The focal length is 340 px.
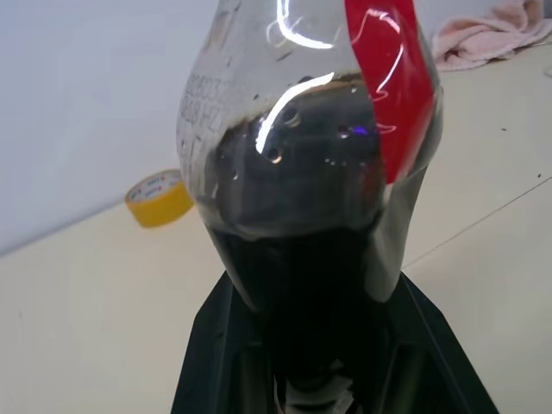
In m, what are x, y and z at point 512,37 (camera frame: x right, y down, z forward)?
(0.442, -0.319, 0.644)

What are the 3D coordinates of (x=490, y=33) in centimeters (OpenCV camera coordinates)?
(41.1, -33.7, 66.2)

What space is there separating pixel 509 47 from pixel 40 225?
33.42 inches

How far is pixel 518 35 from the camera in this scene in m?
0.64

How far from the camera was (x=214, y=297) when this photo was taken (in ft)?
0.24

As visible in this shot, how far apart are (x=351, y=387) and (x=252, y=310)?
0.03 m

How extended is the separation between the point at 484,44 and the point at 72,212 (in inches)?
30.76

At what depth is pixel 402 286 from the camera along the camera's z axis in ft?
0.25

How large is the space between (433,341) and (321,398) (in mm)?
25

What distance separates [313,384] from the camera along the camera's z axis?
2.68 inches

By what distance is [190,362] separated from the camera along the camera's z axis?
61 mm

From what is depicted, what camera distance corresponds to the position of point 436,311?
70 mm

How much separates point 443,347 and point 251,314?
0.04 meters

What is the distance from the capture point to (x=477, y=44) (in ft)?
2.12

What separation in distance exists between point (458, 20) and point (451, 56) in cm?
7.9

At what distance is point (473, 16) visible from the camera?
0.72 meters

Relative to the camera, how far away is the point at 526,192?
1.008 feet

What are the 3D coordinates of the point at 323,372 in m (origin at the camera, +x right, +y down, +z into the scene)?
(0.009, 0.032, 0.067)
